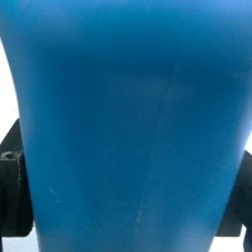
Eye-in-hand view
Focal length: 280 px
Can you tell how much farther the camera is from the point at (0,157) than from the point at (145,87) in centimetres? Close to 3.3 centimeters.
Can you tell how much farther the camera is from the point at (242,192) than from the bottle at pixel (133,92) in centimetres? Close to 3.8 centimeters.
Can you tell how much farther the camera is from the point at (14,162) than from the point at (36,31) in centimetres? Close to 3.5 centimeters.
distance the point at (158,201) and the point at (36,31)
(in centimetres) It's about 4.2 centimeters.
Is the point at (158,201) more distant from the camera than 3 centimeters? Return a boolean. True
